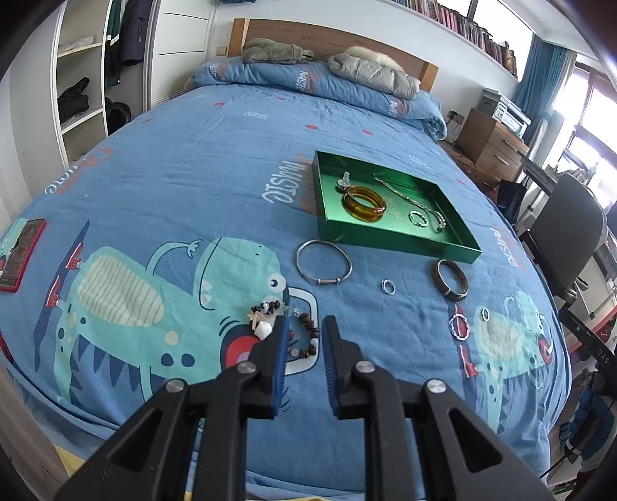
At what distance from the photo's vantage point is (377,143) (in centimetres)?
69.4

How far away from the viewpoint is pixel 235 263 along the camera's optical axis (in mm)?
266

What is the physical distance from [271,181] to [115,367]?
0.350 m

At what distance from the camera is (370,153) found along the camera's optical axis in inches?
23.61

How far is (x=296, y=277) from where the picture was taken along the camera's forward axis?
27.3cm

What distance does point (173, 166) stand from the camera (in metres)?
0.371

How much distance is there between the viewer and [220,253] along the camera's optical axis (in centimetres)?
27.0

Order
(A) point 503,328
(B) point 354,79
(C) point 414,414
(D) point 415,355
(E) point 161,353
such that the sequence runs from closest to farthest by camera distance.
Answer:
(C) point 414,414, (E) point 161,353, (D) point 415,355, (A) point 503,328, (B) point 354,79

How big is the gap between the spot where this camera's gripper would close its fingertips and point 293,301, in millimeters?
124

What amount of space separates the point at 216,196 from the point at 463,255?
1.367 feet

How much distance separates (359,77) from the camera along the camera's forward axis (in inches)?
39.37

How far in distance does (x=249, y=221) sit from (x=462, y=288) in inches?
13.30

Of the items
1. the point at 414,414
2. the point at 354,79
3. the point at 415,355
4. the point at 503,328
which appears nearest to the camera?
the point at 414,414

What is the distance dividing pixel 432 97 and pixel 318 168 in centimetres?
160.5

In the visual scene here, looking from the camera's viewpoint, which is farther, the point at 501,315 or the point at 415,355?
the point at 501,315

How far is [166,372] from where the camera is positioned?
6.86 inches

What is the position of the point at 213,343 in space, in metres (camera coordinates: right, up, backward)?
(-0.088, -0.081, -0.205)

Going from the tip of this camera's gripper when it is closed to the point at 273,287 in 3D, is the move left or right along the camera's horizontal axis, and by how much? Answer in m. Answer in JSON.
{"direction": "left", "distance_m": 0.035}

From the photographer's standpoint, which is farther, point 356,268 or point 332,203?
point 332,203

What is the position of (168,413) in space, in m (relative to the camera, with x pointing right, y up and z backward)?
(-0.041, -0.046, -0.051)

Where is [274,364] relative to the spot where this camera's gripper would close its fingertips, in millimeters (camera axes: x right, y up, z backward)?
(-11, -3, 51)

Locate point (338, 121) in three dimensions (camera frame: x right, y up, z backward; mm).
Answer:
(123, 518, -777)

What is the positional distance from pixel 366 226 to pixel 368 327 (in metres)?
0.127

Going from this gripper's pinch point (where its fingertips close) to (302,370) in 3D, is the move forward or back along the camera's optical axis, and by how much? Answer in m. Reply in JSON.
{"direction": "forward", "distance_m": 0.078}

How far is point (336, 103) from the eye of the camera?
106.0 centimetres

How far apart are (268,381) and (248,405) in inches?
0.43
